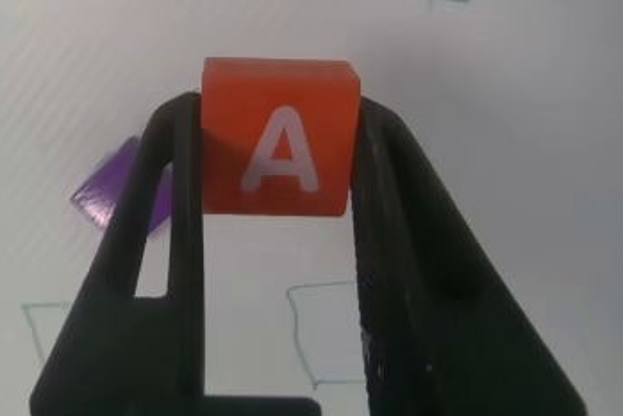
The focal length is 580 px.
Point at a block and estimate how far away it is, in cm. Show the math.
Position in the image: (279, 159)
Opposite edges: (278, 215), (282, 60)
Size in the image = sqrt((282 - 278)^2 + (215 - 60)^2) = 155 px
True size: about 3.2 cm
Depth = focal length * true size / size in the image = 580 * 3.2 / 155 = 12.0 cm
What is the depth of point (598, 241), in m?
0.219
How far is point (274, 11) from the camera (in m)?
0.203
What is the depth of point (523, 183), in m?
0.214
